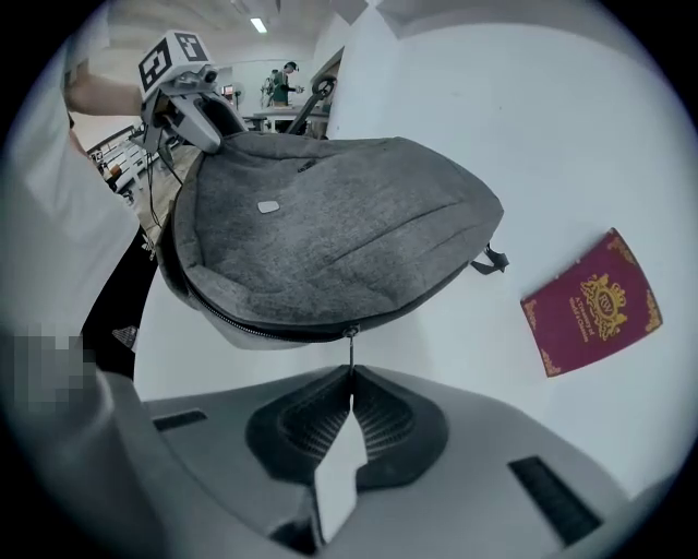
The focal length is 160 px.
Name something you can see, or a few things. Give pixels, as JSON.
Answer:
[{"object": "red booklet", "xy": [591, 304]}, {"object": "dark grey backpack", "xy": [326, 229]}]

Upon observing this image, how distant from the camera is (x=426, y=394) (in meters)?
0.061

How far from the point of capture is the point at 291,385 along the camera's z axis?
0.069 meters

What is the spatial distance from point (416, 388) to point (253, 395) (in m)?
0.073

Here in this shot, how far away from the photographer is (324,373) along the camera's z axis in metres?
0.090

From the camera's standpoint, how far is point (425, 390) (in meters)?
0.065

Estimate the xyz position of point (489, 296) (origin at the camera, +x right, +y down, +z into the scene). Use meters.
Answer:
(0.218, 0.022, 0.213)

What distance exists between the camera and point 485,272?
0.234 m

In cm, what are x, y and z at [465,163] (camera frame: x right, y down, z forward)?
(31.2, -32.4, 33.7)

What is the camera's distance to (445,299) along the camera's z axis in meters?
0.203

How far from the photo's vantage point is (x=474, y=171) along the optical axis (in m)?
0.318

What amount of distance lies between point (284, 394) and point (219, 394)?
0.028 m

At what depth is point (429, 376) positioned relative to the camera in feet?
0.530

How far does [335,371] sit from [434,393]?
2.29 inches
